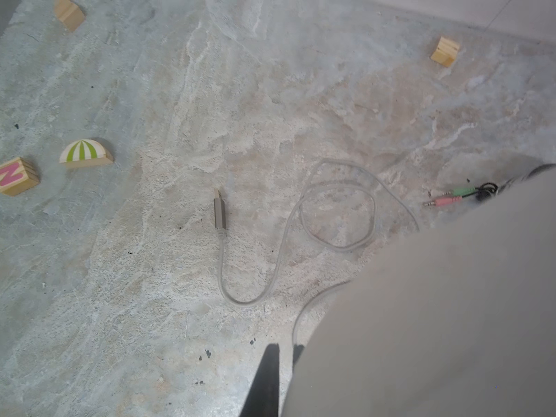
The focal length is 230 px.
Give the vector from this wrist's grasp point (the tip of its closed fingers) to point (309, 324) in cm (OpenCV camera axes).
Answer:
(3.4, 6.5, 16.0)

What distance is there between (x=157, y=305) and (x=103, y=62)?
12.13 inches

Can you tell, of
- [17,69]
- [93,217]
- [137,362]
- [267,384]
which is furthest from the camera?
[17,69]

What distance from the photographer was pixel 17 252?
259 mm

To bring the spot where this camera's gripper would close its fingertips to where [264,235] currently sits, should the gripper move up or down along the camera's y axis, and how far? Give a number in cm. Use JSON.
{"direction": "up", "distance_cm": 2.5}

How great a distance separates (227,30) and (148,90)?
0.142 metres

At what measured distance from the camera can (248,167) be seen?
298mm

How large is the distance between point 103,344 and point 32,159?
22.2 centimetres

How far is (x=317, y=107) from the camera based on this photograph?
12.89 inches

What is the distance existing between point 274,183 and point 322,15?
0.269 meters

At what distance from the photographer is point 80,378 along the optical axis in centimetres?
22.9

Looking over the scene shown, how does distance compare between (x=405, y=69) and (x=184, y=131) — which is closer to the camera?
(x=184, y=131)

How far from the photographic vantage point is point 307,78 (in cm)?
33.9

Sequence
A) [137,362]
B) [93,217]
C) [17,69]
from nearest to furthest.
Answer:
[137,362] < [93,217] < [17,69]

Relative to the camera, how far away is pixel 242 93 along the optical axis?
327mm

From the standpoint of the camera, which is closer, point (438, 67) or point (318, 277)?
point (318, 277)

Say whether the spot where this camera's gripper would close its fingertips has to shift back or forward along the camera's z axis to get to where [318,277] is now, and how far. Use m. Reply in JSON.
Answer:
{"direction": "forward", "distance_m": 0.174}

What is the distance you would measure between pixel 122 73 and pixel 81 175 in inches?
5.46

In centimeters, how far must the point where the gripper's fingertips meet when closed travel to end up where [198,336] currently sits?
18.9

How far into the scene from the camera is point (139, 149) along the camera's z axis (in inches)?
11.72

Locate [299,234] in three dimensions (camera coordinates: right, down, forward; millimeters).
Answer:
(26, 30, 278)

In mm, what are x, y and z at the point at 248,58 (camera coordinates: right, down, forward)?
(-42, -197, 343)

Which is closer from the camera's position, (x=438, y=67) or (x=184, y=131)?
(x=184, y=131)

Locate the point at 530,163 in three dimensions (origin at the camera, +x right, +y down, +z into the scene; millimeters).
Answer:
(354, -58, 320)

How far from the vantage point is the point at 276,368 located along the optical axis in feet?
0.248

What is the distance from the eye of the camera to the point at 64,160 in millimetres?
274

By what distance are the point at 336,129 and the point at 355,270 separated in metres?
0.176
